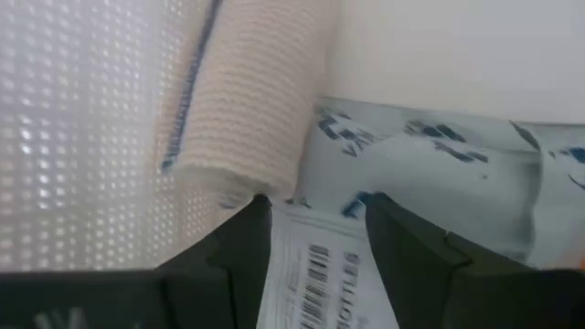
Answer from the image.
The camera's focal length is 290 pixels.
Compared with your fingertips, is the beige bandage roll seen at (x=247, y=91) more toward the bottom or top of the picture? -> top
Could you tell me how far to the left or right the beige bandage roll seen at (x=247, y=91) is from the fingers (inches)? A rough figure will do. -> left 1 in
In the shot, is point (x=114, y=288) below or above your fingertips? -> below
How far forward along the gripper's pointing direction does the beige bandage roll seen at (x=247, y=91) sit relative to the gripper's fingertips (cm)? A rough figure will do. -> 2 cm
